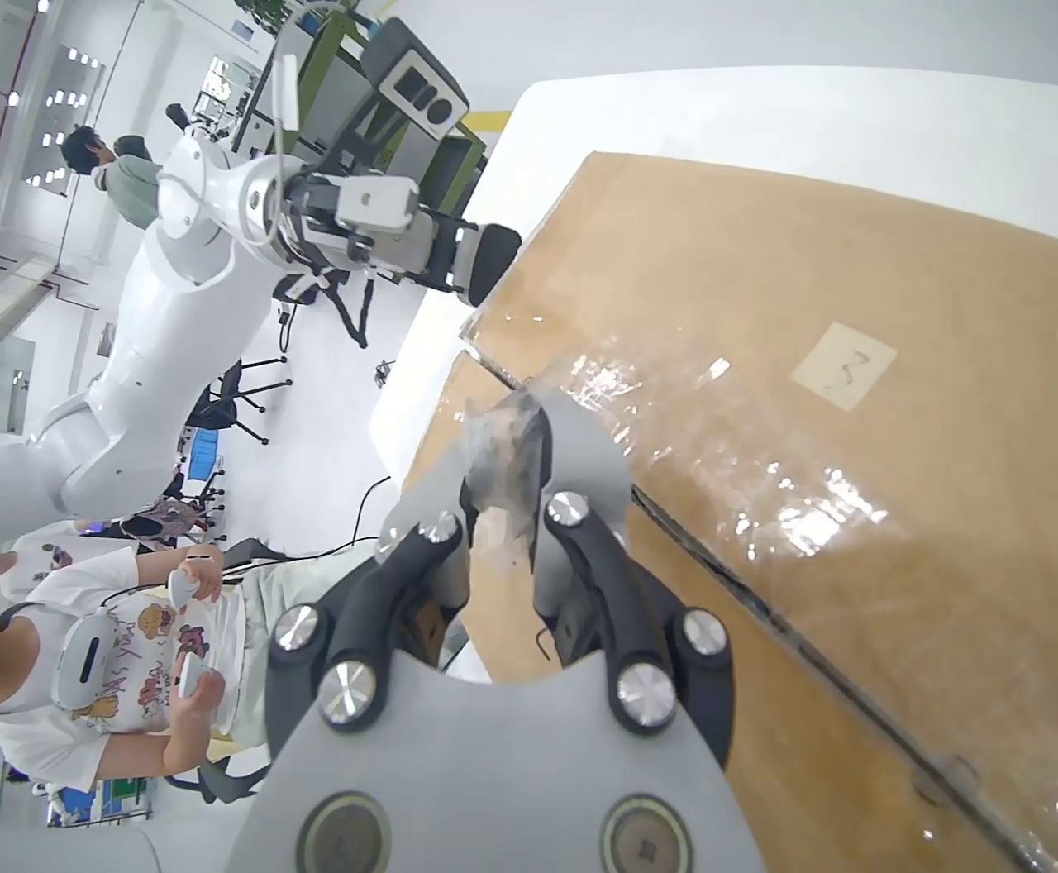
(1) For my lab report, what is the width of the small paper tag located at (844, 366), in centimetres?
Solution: about 2.0cm
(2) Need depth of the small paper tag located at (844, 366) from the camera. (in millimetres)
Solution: about 107mm
